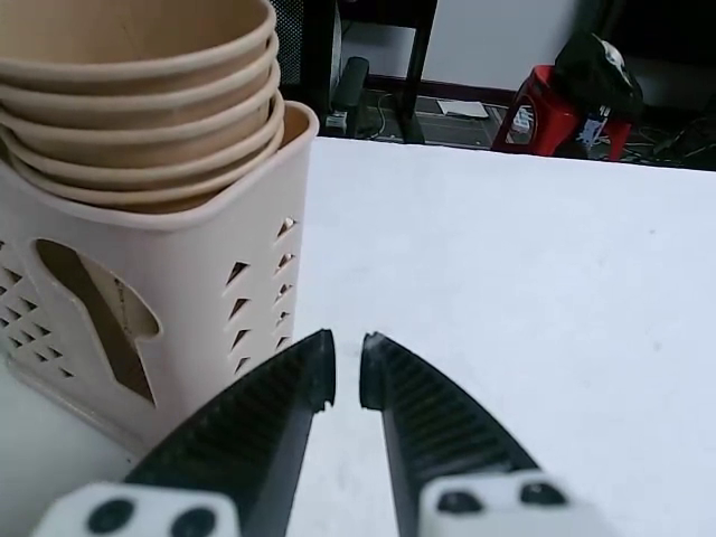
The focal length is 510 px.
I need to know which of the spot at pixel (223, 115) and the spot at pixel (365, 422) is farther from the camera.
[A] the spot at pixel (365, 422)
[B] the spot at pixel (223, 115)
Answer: [A] the spot at pixel (365, 422)
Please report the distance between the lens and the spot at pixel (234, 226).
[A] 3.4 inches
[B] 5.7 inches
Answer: [B] 5.7 inches
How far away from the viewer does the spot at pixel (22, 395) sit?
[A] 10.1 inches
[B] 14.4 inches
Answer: [A] 10.1 inches
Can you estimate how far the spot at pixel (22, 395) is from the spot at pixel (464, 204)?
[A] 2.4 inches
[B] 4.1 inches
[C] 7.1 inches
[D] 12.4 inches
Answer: [D] 12.4 inches
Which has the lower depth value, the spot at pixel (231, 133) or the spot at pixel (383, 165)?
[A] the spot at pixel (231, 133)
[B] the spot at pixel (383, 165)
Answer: [A] the spot at pixel (231, 133)
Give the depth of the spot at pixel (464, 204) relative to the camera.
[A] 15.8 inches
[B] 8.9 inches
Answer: [A] 15.8 inches
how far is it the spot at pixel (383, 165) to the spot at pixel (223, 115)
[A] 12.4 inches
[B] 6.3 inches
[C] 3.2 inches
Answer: [A] 12.4 inches
